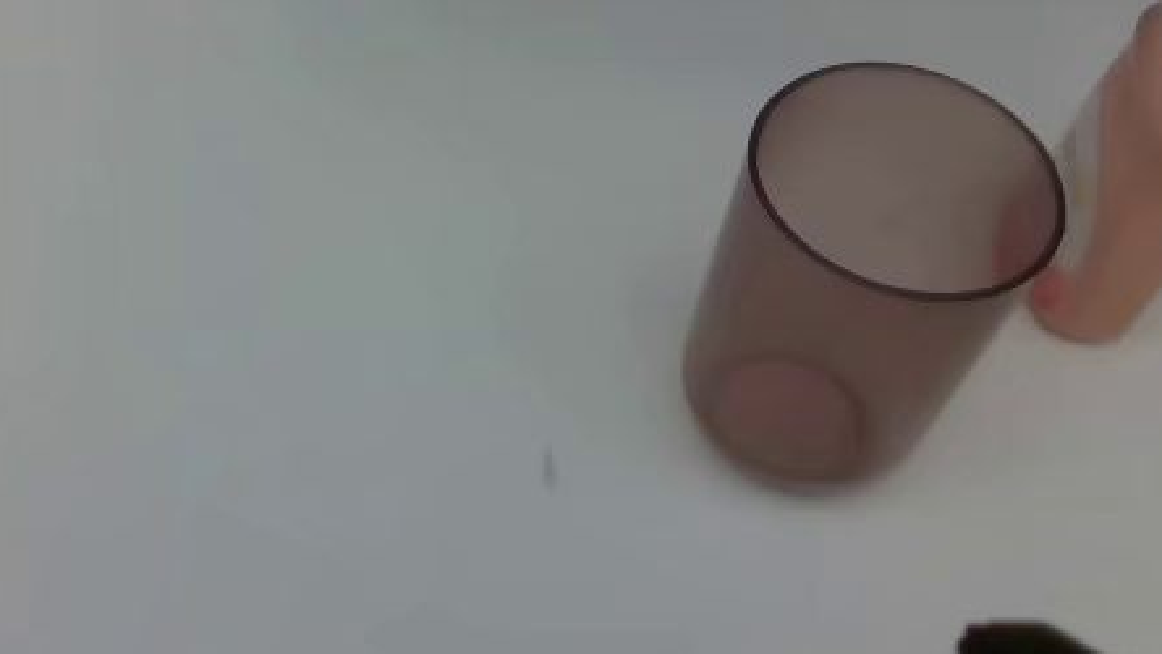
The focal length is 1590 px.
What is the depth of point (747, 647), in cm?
40.7
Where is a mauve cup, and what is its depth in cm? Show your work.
Location: (896, 207)
Endpoints: (718, 443), (975, 90)
Size in the image = sqrt((975 - 718)^2 + (443 - 90)^2) = 437 px
Real size ≈ 11.3 cm
Depth = focal length * real size / size in the image = 1590 * 11.3 / 437 = 41.1 cm
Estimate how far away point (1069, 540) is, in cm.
43.0
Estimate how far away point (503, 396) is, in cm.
45.1
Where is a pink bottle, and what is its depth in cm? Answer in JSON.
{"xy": [1129, 158], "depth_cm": 42.5}
